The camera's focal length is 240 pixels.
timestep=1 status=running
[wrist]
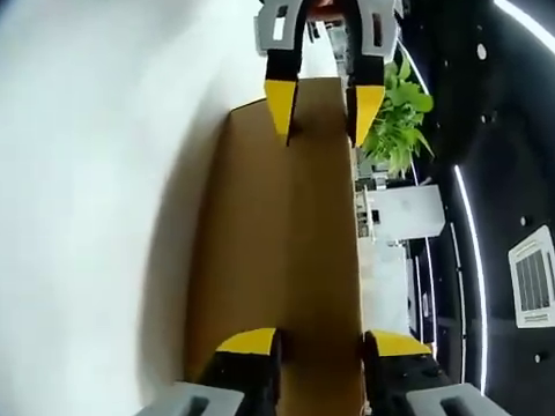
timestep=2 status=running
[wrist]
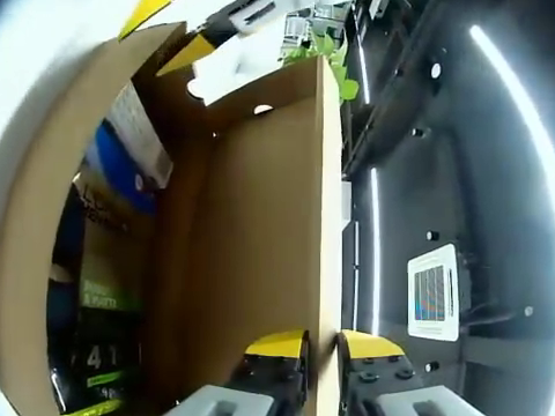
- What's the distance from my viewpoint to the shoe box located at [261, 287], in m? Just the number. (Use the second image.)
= 0.154
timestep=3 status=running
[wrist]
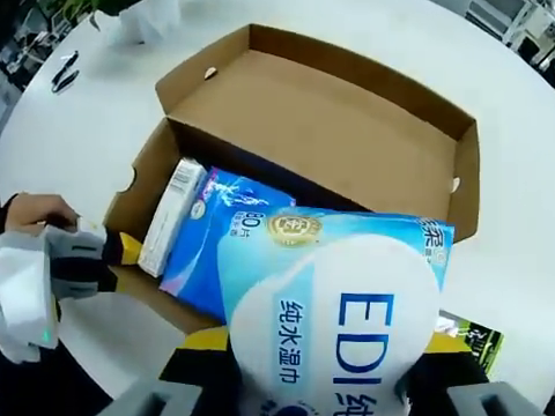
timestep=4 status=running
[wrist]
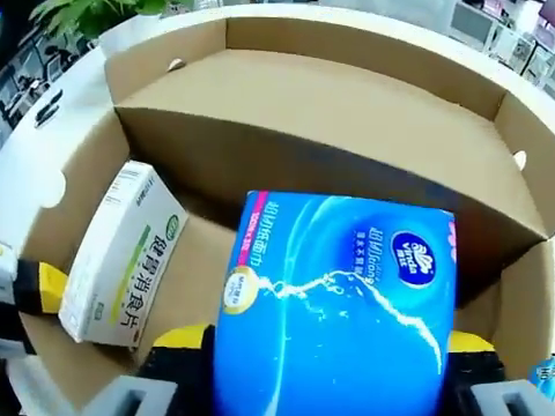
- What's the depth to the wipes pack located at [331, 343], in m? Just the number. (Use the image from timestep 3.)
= 0.071
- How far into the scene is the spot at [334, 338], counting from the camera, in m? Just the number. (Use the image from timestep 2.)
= 0.109
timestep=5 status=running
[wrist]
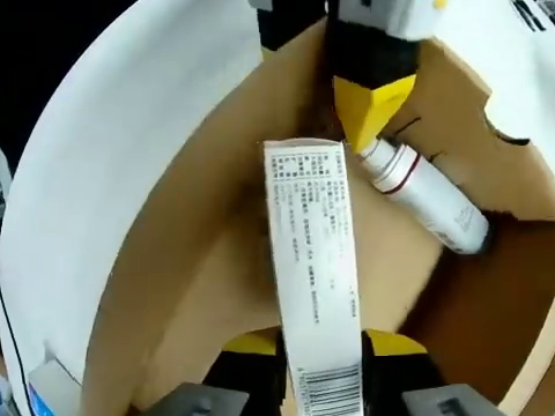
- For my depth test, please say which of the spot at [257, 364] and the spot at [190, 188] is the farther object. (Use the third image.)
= spot at [190, 188]
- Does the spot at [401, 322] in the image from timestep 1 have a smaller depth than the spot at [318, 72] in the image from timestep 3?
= nope
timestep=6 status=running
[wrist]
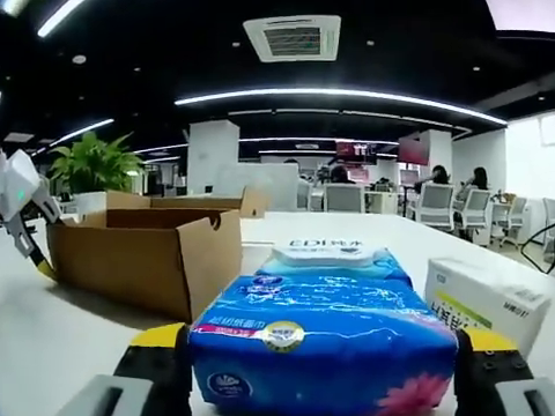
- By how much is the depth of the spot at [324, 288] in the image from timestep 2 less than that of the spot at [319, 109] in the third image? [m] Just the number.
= 0.116
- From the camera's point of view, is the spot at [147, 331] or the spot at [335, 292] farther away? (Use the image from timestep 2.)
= spot at [147, 331]
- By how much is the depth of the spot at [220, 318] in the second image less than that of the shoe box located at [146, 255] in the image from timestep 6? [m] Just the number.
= 0.042
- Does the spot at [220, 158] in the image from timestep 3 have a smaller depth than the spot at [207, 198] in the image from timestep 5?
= nope
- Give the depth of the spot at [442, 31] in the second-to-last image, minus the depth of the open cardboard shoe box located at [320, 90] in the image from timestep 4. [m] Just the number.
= 0.029
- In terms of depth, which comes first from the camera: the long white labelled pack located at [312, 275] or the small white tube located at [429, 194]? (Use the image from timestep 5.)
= long white labelled pack
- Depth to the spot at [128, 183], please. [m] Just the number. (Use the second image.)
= 0.167
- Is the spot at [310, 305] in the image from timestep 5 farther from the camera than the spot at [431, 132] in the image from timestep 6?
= nope
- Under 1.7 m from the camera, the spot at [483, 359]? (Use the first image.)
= nope
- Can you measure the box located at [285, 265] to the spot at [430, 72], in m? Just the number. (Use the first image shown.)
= 5.231
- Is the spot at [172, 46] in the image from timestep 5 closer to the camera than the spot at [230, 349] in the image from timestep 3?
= nope
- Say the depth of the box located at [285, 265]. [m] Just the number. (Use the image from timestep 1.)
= 0.133
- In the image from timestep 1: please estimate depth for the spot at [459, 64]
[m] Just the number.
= 2.506
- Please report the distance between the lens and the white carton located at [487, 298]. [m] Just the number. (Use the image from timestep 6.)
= 0.109
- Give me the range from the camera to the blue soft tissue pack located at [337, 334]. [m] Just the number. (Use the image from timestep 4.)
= 0.065
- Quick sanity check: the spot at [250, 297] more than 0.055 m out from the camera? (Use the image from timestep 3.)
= yep
